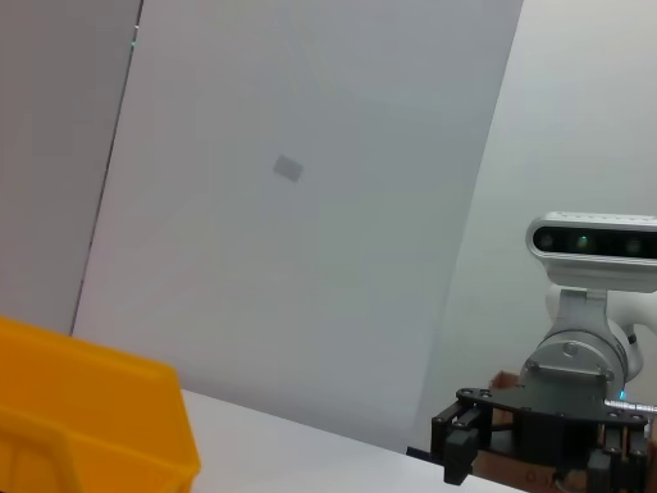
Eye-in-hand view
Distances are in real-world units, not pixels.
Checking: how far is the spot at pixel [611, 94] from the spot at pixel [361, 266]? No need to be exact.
approximately 169 cm

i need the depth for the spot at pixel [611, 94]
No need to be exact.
approximately 227 cm

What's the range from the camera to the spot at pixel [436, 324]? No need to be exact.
approximately 84 cm

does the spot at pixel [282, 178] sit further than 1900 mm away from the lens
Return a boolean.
false

